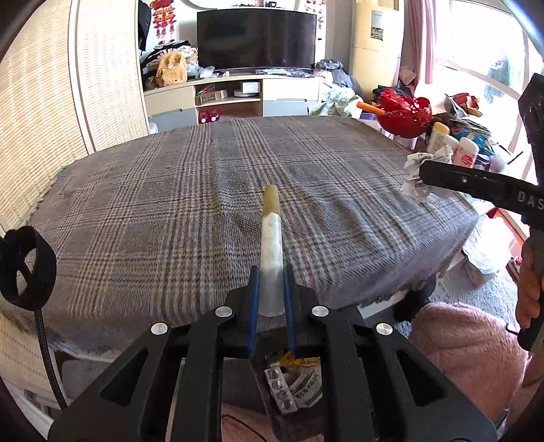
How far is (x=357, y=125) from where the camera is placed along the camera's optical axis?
56.2 centimetres

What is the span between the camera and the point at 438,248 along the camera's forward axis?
0.244 metres

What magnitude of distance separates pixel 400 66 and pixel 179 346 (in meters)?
2.310

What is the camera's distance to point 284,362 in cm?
35.3

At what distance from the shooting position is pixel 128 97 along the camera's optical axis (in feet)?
2.286

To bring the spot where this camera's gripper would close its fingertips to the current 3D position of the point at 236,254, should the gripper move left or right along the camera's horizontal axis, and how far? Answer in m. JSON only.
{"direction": "left", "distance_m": 0.036}

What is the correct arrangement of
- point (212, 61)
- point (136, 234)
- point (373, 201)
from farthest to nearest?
point (212, 61), point (373, 201), point (136, 234)

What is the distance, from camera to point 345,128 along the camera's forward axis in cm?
52.8

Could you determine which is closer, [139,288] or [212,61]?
[139,288]

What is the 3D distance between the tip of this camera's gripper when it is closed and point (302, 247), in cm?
9.0

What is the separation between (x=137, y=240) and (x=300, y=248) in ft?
0.628

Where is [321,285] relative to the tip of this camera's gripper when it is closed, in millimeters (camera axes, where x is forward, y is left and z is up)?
(56, -46, -26)

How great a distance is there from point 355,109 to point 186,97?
1272mm

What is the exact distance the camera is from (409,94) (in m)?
1.358

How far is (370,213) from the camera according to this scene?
25.7 centimetres

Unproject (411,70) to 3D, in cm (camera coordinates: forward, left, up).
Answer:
(127.8, -132.4, 142.2)

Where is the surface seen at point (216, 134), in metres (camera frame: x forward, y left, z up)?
(0.458, 0.134, 0.201)

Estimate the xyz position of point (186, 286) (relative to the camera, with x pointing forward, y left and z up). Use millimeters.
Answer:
(177, 81, -62)

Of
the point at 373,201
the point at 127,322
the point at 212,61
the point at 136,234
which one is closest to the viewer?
the point at 127,322

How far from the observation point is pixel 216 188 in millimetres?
287

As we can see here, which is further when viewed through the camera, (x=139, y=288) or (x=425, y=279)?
(x=425, y=279)

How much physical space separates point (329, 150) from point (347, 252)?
0.264 meters

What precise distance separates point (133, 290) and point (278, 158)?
301mm

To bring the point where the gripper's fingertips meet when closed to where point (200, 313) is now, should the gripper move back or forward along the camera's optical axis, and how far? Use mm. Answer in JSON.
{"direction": "forward", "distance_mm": 32}

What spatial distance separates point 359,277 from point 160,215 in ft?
0.816

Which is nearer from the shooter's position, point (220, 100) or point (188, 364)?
point (188, 364)

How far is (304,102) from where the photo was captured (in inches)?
58.03
